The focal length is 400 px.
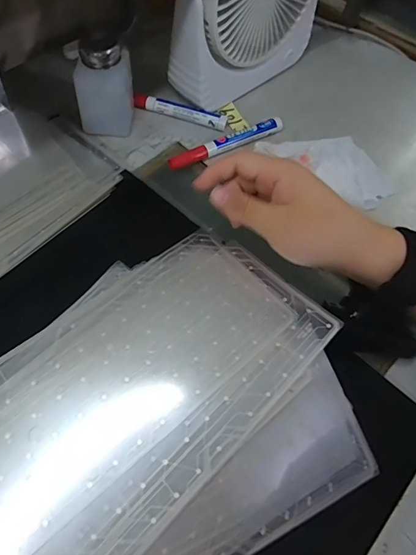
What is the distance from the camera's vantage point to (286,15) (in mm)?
430

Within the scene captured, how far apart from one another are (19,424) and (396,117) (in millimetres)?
513

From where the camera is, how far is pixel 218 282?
1.062 feet

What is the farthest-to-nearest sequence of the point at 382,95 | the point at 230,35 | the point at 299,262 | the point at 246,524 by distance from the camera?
the point at 382,95 > the point at 230,35 > the point at 299,262 > the point at 246,524

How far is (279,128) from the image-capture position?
1.486 feet

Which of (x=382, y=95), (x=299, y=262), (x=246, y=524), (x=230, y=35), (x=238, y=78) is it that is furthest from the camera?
(x=382, y=95)

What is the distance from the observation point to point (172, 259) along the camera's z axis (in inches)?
13.08

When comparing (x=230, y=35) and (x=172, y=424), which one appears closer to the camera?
(x=172, y=424)

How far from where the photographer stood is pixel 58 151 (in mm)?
388

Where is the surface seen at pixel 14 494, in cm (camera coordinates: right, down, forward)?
(-11.7, 13.0, 24.2)

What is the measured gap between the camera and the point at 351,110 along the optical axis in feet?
1.618

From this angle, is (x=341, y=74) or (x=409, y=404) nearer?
(x=409, y=404)

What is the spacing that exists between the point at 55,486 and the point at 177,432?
8.0 centimetres

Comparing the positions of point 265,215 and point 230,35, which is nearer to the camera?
point 265,215

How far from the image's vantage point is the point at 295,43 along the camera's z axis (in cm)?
48.9

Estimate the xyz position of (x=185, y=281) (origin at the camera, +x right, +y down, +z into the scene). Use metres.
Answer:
(-0.019, 0.003, 0.320)

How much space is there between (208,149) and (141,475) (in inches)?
12.32

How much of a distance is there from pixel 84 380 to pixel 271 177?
0.650ft

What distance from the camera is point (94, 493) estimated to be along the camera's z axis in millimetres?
249

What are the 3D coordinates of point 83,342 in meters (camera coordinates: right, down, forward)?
(-0.091, 0.047, 0.287)

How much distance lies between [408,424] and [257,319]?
0.138 m

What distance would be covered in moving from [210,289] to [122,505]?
15.5 centimetres

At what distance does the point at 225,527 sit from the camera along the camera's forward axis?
0.861 ft
